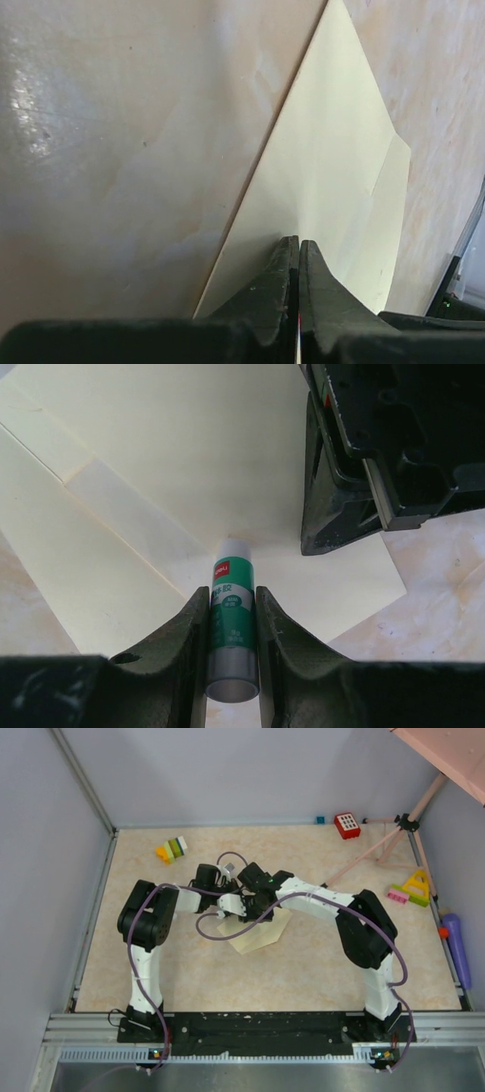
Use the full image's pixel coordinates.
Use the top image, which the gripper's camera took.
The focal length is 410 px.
- straight-line distance the envelope at x=334, y=150 to point x=441, y=62 (mm): 152
- point x=122, y=163 z distance from camera (mm): 89
- excess range of the envelope at x=334, y=150 relative to point x=169, y=280 (mm): 55
- viewer distance to point x=390, y=269 (mm): 288
